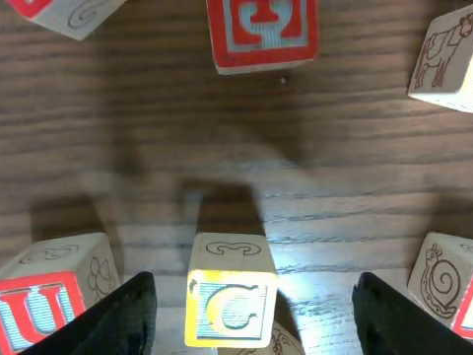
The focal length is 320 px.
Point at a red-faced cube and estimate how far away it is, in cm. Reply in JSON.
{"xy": [264, 30], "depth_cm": 8.8}
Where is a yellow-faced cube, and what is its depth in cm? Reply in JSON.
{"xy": [232, 280], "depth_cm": 10.5}
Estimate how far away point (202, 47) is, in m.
0.115
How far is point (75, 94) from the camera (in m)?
0.115
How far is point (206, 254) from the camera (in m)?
0.112
